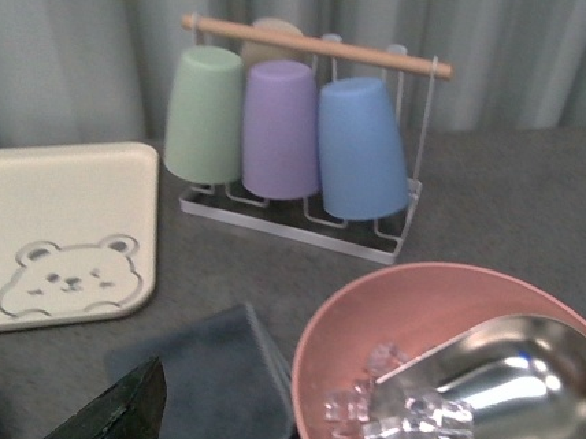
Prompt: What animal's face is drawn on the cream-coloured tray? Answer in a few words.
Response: A bear

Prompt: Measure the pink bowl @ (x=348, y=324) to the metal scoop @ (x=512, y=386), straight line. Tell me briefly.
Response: Best guess: 11.2 cm.

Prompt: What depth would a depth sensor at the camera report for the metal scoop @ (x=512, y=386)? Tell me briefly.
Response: It's about 32.4 cm away.

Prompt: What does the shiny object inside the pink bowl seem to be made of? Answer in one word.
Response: Metal

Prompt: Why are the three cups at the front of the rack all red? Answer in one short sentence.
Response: They aren't red; they are green, purple and blue.

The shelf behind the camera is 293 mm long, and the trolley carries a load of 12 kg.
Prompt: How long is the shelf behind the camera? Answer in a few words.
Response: 293 mm

